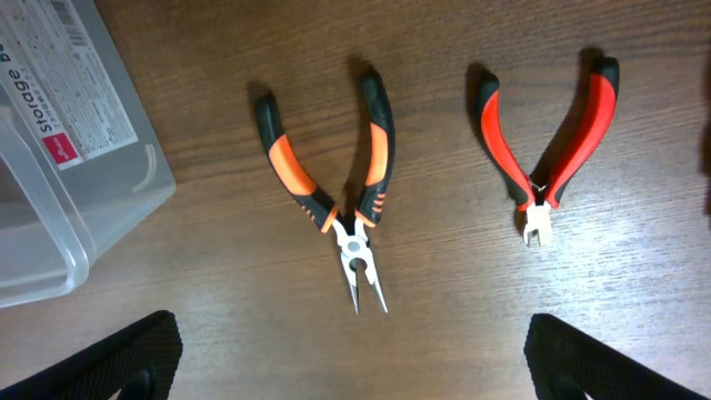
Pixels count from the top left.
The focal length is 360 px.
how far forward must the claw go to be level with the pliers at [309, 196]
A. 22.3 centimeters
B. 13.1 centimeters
B

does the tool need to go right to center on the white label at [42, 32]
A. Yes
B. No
B

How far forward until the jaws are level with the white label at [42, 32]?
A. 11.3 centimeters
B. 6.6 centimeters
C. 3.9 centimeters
A

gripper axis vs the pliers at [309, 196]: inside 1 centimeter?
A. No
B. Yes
A

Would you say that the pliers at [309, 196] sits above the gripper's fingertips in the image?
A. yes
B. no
A

